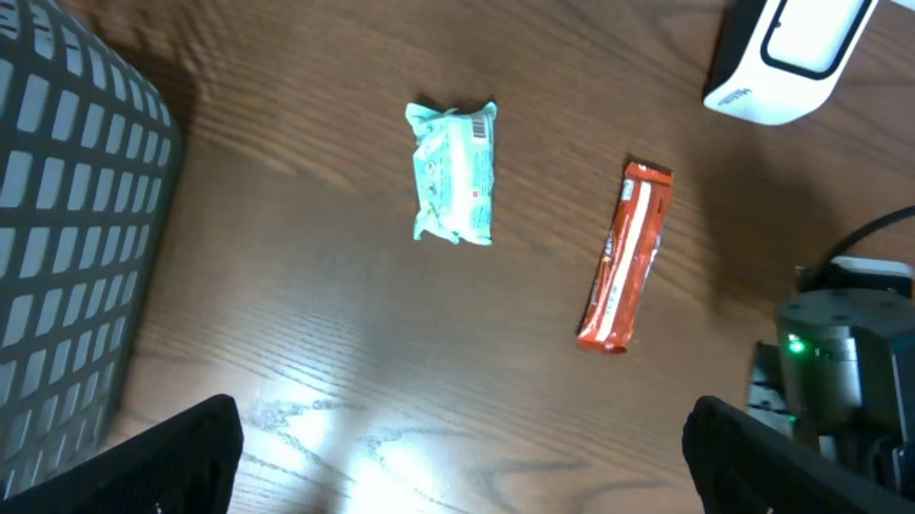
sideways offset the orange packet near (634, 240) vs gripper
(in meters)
Right 0.166 m
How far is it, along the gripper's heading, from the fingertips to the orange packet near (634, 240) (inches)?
13.1 in
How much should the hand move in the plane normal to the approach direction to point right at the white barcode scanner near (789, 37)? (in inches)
Right 10.5 in, up 2.6 in
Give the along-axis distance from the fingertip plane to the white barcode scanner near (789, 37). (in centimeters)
34.2 cm
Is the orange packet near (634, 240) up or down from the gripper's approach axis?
Down
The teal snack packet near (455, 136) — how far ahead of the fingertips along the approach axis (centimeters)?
31.8 cm
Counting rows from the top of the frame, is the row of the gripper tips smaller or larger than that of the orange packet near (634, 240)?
Larger
